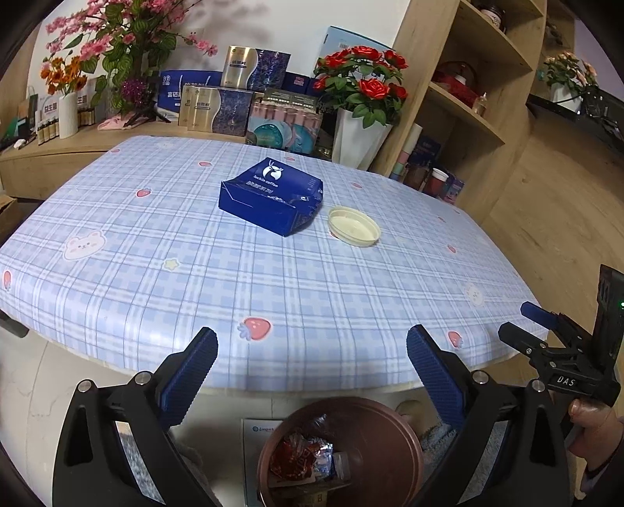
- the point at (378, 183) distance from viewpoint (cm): 64.1
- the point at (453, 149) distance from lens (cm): 87.8
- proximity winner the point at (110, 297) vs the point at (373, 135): point at (110, 297)
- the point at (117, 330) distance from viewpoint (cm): 15.8
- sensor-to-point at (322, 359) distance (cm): 20.8
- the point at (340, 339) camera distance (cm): 22.5
